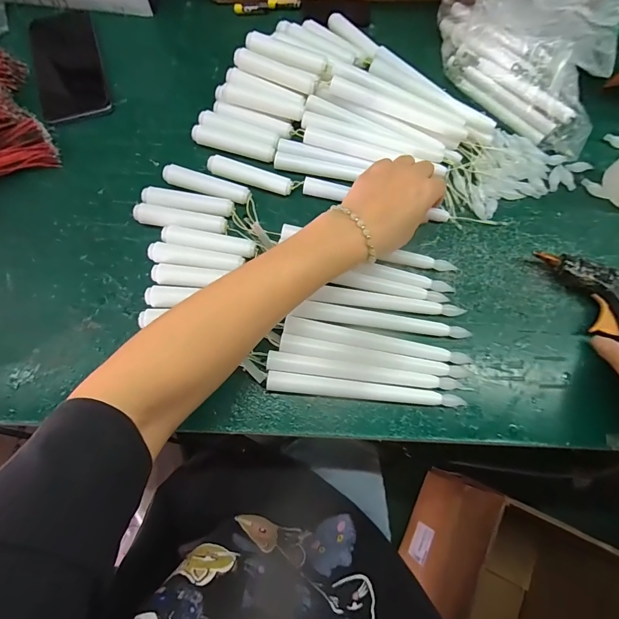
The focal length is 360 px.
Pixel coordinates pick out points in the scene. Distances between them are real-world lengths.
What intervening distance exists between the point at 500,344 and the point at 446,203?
154 millimetres

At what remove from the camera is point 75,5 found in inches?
16.92

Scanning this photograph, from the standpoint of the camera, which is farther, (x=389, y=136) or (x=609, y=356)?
(x=389, y=136)

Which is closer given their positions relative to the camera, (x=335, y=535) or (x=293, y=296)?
(x=293, y=296)

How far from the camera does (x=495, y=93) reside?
1.295ft

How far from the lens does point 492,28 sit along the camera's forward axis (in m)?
0.39

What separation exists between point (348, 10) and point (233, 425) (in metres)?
0.51

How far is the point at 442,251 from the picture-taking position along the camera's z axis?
1.189 feet

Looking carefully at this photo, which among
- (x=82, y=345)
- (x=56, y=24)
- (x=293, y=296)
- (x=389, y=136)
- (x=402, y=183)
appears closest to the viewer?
(x=293, y=296)

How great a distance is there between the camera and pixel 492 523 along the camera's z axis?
2.358 feet

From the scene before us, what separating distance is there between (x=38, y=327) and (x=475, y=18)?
1.792 feet

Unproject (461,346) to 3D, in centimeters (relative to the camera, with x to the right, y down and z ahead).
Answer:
(14.1, 3.4, 33.4)

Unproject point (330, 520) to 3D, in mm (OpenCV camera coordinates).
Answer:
(25, 243, 414)

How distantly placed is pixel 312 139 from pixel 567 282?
28.6cm

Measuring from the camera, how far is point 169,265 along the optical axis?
341 mm

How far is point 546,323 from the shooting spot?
1.122ft

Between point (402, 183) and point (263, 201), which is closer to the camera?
point (402, 183)

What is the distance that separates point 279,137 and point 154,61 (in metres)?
0.19

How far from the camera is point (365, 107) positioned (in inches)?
14.73

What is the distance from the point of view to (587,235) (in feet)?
1.22

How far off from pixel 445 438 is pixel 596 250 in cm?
25.0

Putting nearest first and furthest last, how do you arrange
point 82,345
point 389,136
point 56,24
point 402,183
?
point 402,183, point 82,345, point 389,136, point 56,24

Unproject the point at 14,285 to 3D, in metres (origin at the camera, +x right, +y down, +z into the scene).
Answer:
(-0.284, -0.023, 0.346)
